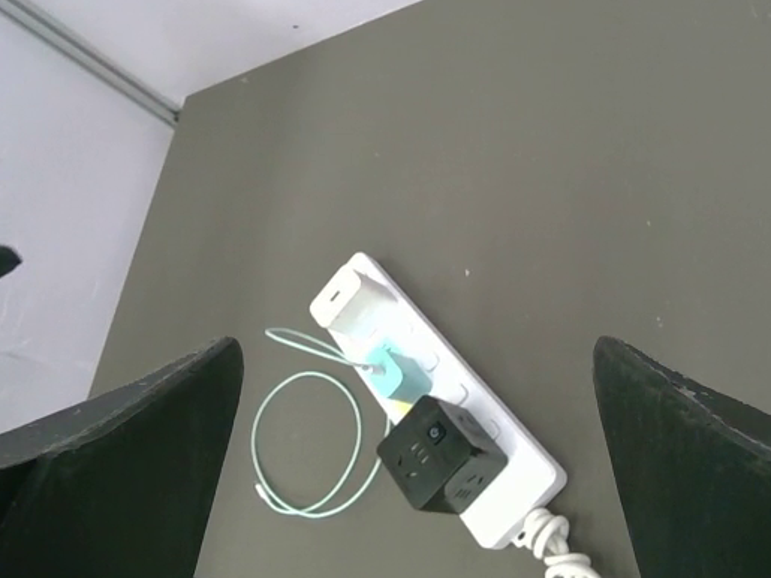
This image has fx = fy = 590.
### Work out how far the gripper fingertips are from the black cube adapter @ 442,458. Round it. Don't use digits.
twenty-eight centimetres

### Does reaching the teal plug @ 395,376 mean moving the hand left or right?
left

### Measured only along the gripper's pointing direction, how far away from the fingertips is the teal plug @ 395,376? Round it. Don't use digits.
sixteen centimetres

